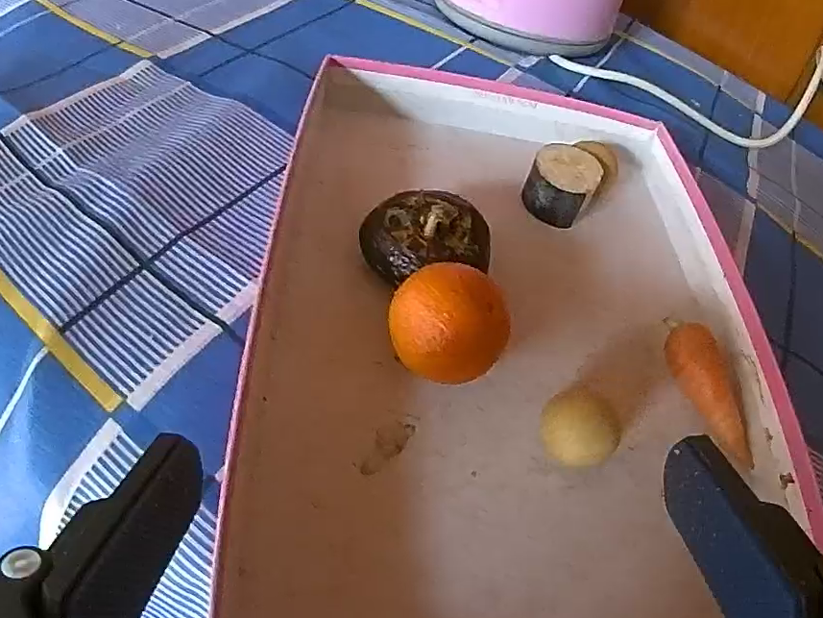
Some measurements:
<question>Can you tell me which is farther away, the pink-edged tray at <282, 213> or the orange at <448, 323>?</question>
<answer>It's the pink-edged tray.</answer>
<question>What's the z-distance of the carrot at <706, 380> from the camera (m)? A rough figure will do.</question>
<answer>Roughly 0.20 m from the viewpoint.</answer>
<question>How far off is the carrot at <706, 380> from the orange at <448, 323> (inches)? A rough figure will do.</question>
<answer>Around 4 in.</answer>
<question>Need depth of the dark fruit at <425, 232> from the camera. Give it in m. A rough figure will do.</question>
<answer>I'd say 0.21 m.</answer>
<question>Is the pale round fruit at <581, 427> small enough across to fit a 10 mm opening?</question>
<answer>nope</answer>
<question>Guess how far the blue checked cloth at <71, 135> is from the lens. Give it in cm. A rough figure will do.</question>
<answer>That's 24 cm.</answer>
